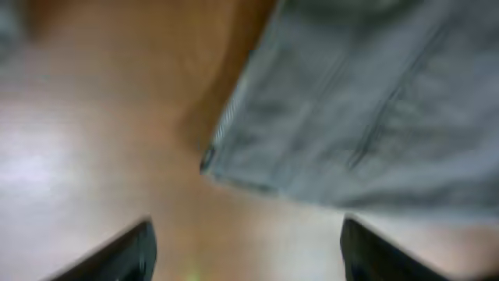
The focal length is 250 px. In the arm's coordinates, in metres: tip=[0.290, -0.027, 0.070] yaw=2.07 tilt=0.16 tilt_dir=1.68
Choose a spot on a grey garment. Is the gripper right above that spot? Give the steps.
Grey garment: pixel (359, 129)
Going straight down, the gripper lands at: (231, 133)
Gap right in the image ~ 0.090 m
Gap up in the image ~ -0.004 m
Image right, in the arm's axes = (cos(yaw), sin(yaw)) = (cos(2.07), sin(2.07)) = (-0.479, 0.878)
Image up, in the arm's axes = (-sin(yaw), cos(yaw)) = (-0.878, -0.479)
Move = gap right * image right + gap up * image up = 0.090 * (-0.479, 0.878) + (-0.004) * (-0.878, -0.479) = (-0.040, 0.081) m
Goal = tip + move = (0.290, -0.027) + (-0.040, 0.081) = (0.250, 0.054) m
Length of the move = sqrt((-0.040)**2 + 0.081**2) = 0.090 m
Lined up (within 0.02 m)? 0.090 >= 0.02, so no
